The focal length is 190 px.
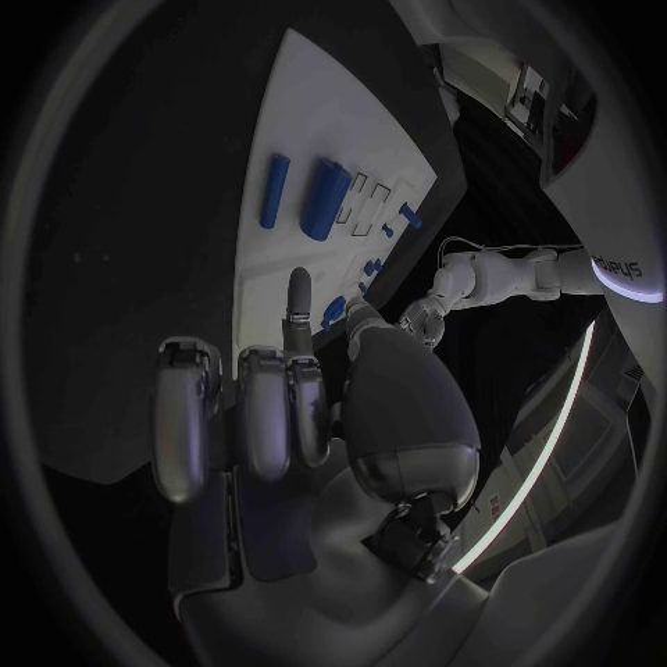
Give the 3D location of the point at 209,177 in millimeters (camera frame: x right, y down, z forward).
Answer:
(-83, -87, 98)

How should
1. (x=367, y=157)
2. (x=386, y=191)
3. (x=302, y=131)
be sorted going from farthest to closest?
(x=386, y=191) > (x=367, y=157) > (x=302, y=131)

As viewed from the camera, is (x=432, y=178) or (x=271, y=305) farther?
(x=432, y=178)

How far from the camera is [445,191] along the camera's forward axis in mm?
385

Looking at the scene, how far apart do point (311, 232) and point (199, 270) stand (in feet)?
0.357

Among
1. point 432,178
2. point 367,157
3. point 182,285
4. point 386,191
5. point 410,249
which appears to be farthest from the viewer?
point 410,249

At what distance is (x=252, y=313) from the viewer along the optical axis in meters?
0.211

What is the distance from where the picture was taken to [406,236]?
41.7 centimetres

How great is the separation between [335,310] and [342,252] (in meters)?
0.136

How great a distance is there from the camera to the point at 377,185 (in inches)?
7.53

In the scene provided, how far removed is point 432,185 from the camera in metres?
0.319

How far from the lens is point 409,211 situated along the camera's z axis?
0.281 meters

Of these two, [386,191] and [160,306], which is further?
[386,191]

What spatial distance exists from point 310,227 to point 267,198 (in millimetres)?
48

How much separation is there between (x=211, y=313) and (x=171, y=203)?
0.379 feet

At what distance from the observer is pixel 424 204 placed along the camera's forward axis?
36.0 centimetres

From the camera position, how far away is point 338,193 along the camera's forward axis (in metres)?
0.147

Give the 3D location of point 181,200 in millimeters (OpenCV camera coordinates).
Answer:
(-102, -74, 95)

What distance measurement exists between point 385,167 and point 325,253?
0.409ft

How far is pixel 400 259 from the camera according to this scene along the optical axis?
517mm

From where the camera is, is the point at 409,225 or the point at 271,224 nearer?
the point at 271,224

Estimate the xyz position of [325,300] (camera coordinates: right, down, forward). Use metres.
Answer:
(-0.003, -0.049, 0.361)

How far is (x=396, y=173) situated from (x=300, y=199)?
16.0cm
